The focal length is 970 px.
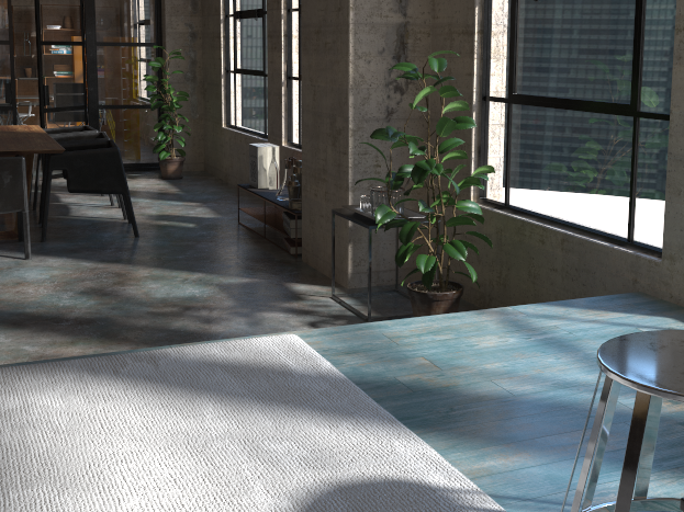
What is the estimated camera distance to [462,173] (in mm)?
5971

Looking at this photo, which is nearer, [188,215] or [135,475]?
[135,475]

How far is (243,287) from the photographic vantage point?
6403mm

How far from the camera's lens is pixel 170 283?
6.52 m

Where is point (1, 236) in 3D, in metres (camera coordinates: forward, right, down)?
(7.95, -2.69, -0.16)

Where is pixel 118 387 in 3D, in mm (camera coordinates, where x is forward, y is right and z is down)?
(3209, -715, 420)

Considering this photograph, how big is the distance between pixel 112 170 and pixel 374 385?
5172 mm

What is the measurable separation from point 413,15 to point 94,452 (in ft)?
13.7

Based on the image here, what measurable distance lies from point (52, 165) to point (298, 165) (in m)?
1.93

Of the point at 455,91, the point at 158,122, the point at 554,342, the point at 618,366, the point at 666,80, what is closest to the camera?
the point at 618,366

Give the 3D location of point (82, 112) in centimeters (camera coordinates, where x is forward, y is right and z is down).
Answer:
(1185, -310, -173)

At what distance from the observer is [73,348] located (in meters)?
5.16

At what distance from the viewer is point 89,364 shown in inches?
135

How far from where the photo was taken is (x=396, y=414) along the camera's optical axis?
2.97 meters

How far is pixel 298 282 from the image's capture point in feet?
21.5

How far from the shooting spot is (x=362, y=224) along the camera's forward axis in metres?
5.58

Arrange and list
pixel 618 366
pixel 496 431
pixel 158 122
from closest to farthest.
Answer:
pixel 618 366, pixel 496 431, pixel 158 122

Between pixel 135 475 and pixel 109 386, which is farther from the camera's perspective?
pixel 109 386

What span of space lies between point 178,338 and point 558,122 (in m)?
2.33

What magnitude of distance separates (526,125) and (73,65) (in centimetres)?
765

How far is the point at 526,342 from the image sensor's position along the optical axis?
12.1 ft

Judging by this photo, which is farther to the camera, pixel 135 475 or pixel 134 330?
pixel 134 330

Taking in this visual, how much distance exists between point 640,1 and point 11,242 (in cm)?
537
